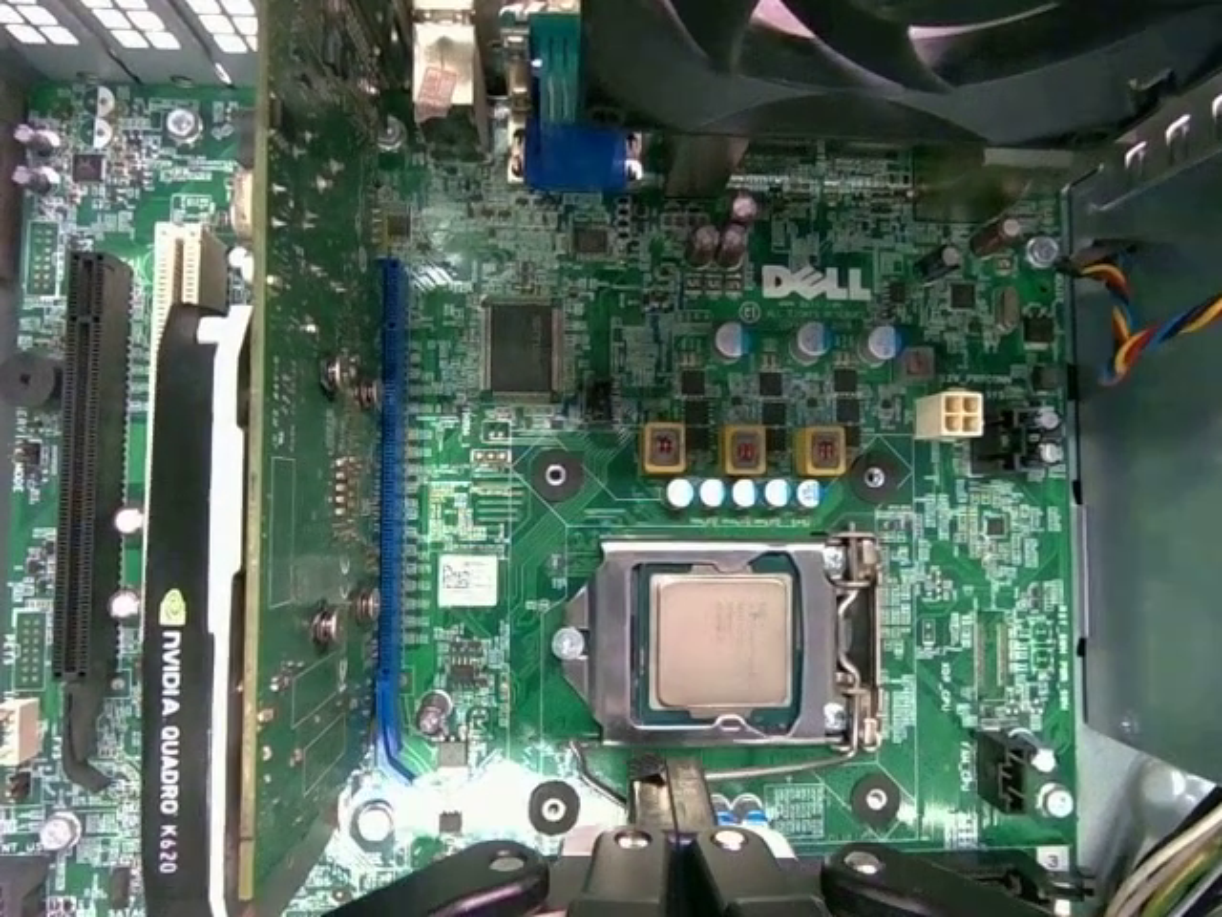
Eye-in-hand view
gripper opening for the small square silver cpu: 3.2 centimeters
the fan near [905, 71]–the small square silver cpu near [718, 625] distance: 11.3 centimeters
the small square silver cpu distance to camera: 16.9 centimeters
